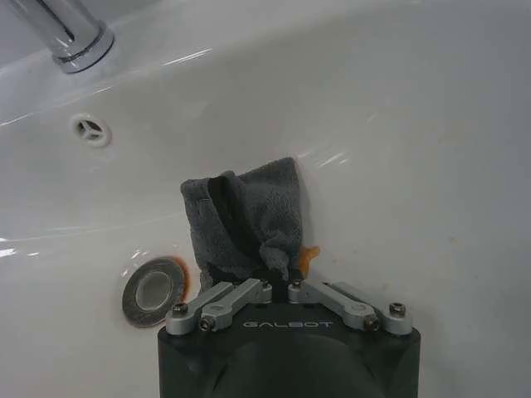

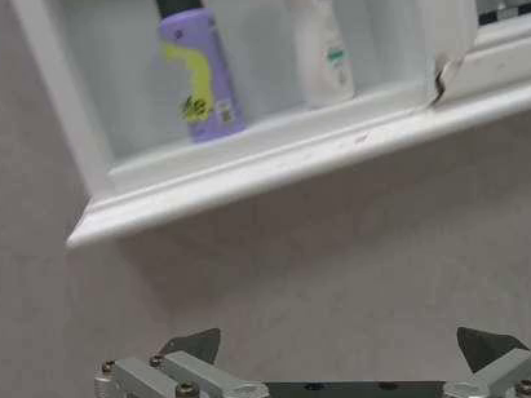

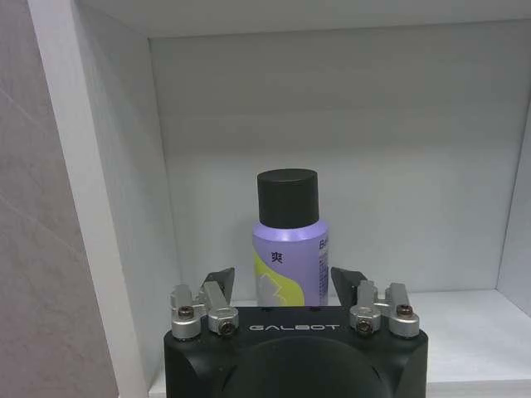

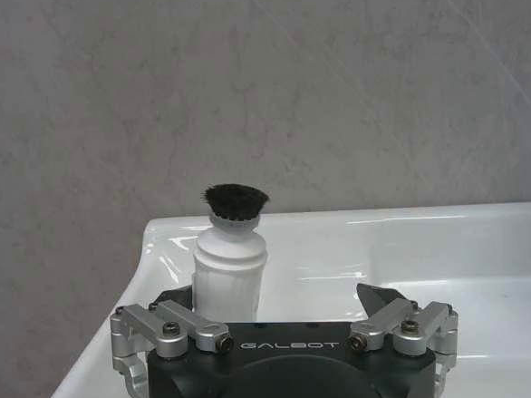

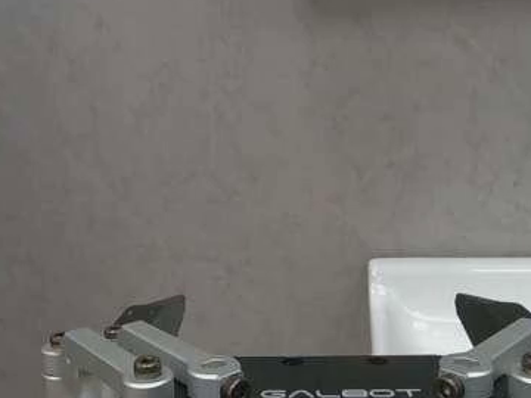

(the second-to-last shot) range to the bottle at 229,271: 17 cm
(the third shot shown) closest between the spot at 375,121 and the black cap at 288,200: the black cap at 288,200
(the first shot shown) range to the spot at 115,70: 23 cm
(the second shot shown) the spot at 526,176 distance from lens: 56 cm
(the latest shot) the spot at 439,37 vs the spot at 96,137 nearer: the spot at 439,37
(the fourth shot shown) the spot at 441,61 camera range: 30 cm
